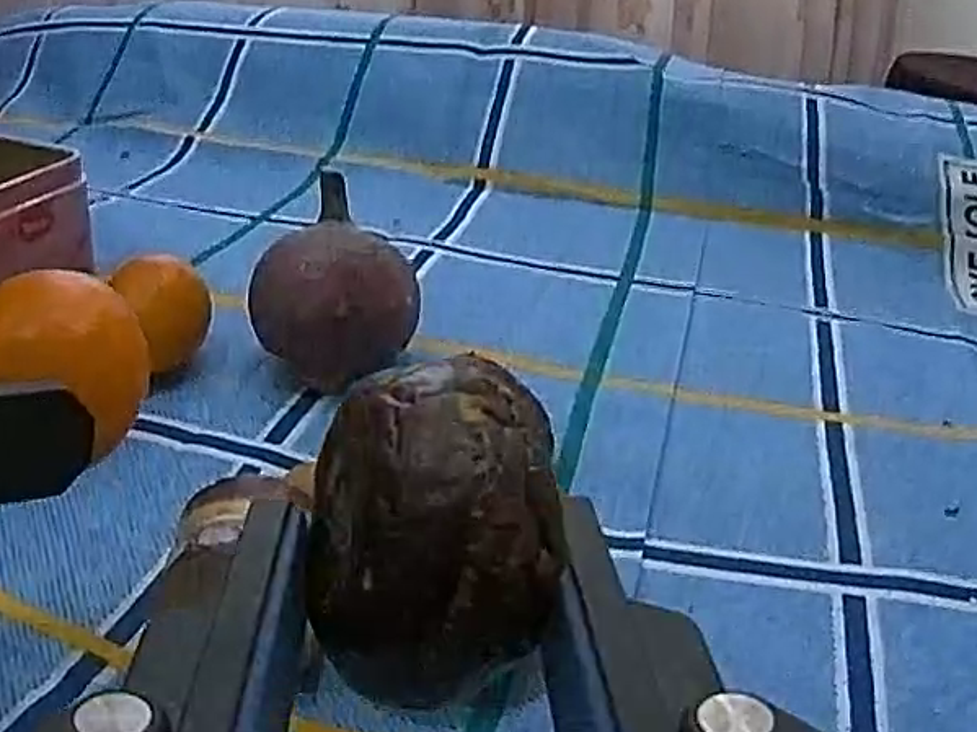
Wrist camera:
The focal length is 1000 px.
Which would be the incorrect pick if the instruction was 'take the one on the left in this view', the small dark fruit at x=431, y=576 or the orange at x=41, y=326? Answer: The small dark fruit.
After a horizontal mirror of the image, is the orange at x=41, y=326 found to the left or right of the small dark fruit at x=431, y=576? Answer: Right.
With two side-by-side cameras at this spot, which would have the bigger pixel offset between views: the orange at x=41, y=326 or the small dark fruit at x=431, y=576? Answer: The small dark fruit.
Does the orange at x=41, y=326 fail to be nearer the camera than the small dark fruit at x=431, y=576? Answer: Yes.
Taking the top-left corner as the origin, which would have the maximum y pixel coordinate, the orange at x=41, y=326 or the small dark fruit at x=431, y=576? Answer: The small dark fruit.
